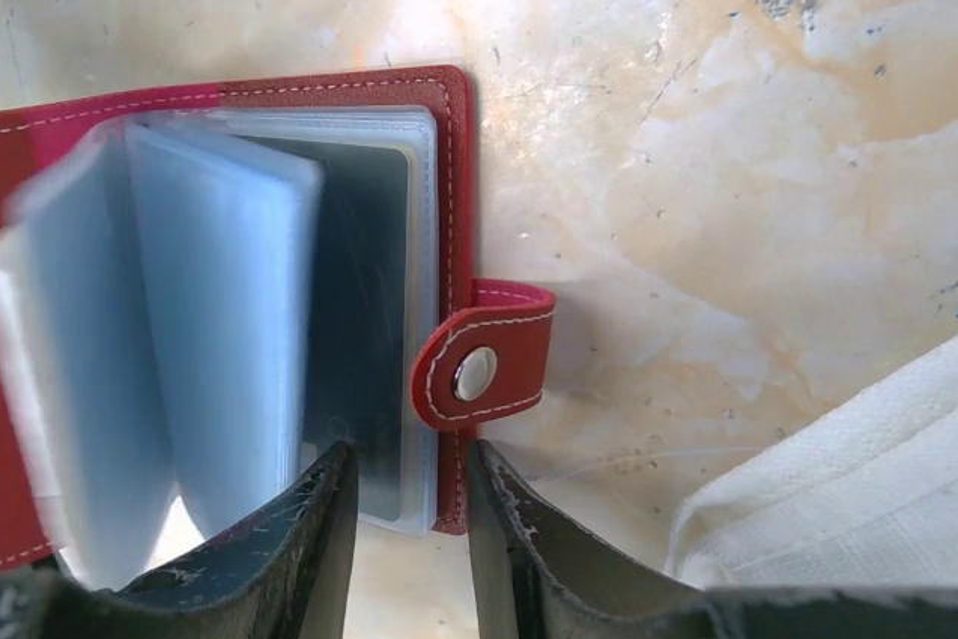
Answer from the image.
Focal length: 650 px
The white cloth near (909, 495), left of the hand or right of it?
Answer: right
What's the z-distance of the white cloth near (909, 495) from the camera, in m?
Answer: 0.106 meters
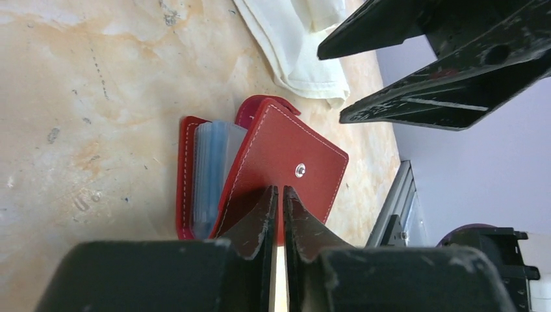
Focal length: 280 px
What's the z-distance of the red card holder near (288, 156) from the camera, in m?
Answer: 0.151 meters
